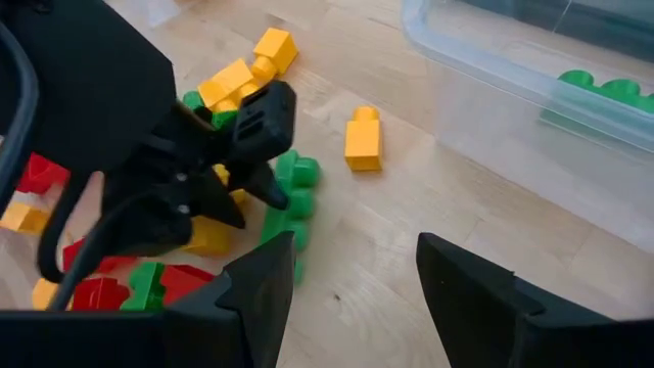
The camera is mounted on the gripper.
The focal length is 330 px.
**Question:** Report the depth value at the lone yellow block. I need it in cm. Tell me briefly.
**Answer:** The lone yellow block has a depth from the camera of 30.3 centimetres.

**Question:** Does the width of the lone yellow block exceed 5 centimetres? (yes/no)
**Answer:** no

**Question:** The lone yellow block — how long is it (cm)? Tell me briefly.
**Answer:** The span of the lone yellow block along its longest direction is 6.2 centimetres.

